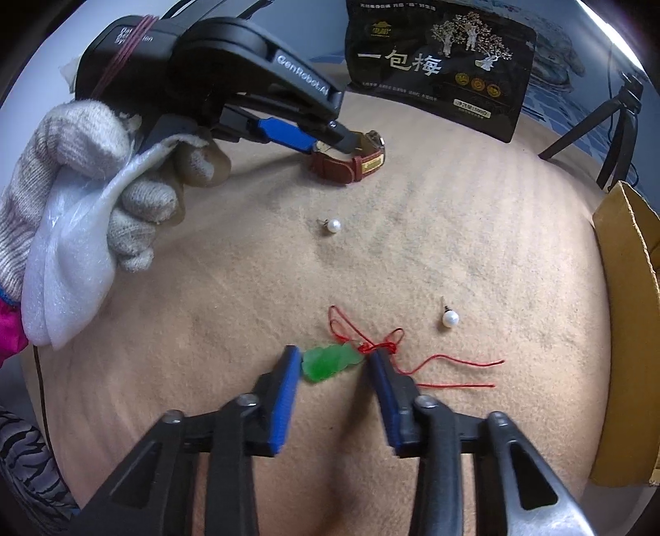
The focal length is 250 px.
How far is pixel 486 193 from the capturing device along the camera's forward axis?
17.3 cm

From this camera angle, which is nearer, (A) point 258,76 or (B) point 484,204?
(A) point 258,76

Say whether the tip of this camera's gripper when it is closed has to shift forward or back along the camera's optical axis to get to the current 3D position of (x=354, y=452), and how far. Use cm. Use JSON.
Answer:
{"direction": "back", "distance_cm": 2.6}

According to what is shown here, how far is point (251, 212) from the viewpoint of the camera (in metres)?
0.18

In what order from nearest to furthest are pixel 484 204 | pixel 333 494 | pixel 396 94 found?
pixel 333 494
pixel 484 204
pixel 396 94

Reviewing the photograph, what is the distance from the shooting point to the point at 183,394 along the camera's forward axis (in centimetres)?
12.1

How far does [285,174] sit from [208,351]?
0.15 meters

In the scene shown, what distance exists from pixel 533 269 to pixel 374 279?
11.8 centimetres

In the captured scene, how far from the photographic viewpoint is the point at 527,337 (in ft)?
0.39

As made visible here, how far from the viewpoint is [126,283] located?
0.535 feet

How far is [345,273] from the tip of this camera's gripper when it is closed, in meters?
0.05

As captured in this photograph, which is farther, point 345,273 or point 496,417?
point 345,273

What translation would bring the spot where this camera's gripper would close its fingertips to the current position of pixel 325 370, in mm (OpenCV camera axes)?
(-5, 6, -8)

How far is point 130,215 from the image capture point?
0.09 m

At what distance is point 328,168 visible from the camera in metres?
0.18

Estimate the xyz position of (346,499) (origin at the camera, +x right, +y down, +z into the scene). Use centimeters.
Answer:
(0.7, 10.4, 9.1)

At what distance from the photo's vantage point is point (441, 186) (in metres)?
0.18

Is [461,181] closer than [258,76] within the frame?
No

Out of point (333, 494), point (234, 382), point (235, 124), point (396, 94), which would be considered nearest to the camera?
point (333, 494)

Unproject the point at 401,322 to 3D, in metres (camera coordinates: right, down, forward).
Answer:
(0.037, 0.019, 0.131)

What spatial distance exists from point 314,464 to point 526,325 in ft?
0.47

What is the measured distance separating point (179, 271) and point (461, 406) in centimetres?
19.9

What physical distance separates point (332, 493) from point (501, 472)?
8.7cm

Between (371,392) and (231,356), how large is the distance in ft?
0.26

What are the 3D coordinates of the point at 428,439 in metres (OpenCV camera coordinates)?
(0.027, 0.043, 0.058)

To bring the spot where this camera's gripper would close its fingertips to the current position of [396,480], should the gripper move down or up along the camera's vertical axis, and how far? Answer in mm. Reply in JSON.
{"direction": "down", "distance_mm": 58}

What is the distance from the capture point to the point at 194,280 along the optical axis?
0.511 feet
